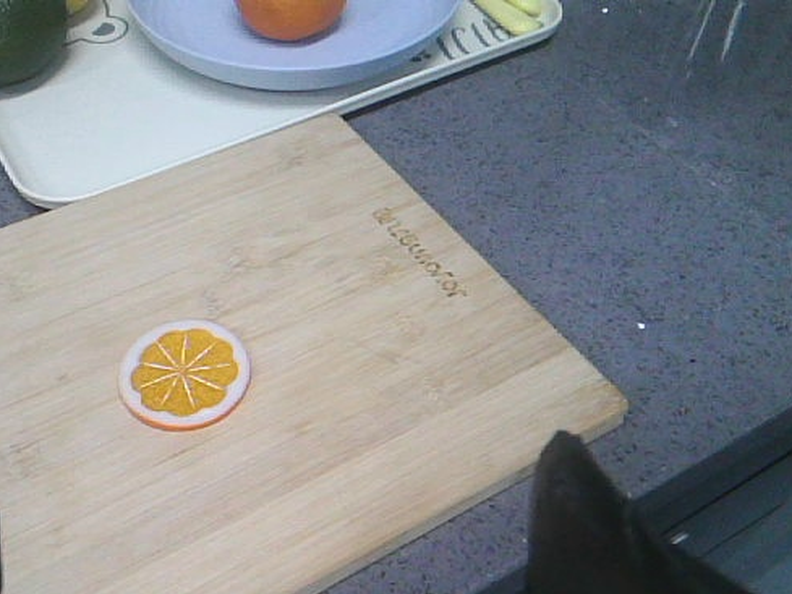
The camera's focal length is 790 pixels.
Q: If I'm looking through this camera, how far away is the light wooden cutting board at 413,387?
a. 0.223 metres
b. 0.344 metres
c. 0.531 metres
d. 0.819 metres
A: b. 0.344 metres
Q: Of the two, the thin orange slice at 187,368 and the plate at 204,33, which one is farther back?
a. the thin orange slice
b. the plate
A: b. the plate
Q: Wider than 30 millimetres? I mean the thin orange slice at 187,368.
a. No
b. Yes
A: b. Yes
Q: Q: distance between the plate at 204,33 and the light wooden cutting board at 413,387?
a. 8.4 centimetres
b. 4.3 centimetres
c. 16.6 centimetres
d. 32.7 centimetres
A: d. 32.7 centimetres
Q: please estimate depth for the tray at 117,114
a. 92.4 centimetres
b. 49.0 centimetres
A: b. 49.0 centimetres
